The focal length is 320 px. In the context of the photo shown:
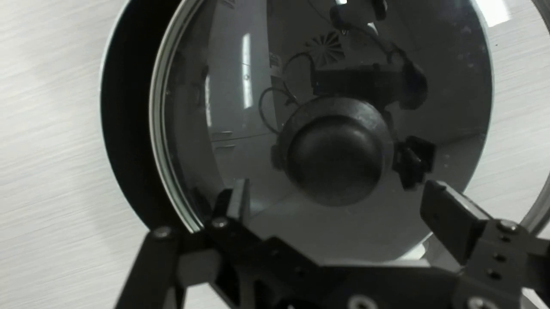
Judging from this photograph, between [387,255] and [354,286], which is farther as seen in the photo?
[387,255]

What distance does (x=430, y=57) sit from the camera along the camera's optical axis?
0.187 m

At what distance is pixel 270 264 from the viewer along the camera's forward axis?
0.292 ft

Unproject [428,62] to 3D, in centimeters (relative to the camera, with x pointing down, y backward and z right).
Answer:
(-5.6, -18.8, 9.0)

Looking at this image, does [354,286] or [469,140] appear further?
[469,140]

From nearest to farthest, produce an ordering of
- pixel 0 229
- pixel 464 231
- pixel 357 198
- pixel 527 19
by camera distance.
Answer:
pixel 464 231 < pixel 357 198 < pixel 527 19 < pixel 0 229

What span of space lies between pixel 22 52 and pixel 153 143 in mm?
166

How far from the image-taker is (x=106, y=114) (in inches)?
7.49

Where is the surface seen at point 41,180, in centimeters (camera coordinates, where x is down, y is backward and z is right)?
(2.4, -30.6, -22.8)

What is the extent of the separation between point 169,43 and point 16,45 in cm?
17.2

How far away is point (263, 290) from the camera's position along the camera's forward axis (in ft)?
0.331

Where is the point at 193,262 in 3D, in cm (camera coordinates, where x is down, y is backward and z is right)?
(3.8, -11.1, -2.9)

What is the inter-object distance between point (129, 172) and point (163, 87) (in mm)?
61

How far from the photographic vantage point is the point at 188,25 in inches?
7.83

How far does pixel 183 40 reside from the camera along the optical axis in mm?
204

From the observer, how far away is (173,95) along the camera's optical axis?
0.722 feet

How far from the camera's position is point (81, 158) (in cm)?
30.1

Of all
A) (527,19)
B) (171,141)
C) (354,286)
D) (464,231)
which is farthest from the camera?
(527,19)

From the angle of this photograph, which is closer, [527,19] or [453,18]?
[453,18]

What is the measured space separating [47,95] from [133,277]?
267mm

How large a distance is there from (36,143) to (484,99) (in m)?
0.365

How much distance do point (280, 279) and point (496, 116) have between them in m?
0.321

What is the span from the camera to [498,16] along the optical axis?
28.3cm
